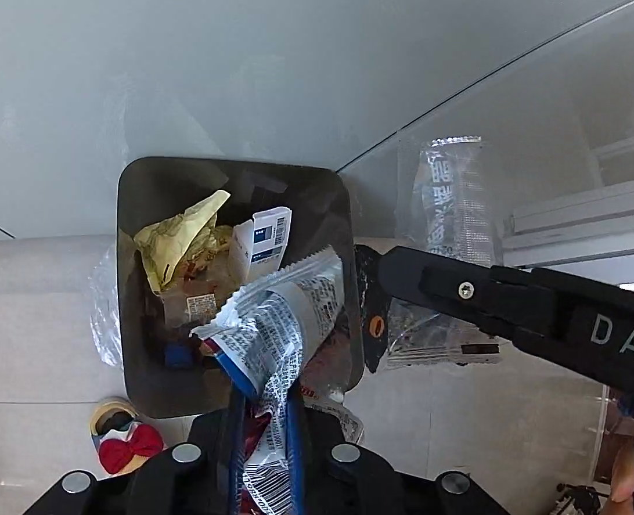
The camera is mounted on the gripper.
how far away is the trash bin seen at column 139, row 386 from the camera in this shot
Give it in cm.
approx. 22.4 cm
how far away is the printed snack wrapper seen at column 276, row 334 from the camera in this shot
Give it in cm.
approx. 10.6 cm
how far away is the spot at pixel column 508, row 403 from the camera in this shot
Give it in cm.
approx. 97.8 cm
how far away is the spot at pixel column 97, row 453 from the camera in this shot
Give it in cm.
approx. 43.2 cm
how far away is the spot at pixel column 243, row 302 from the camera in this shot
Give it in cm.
approx. 11.4 cm
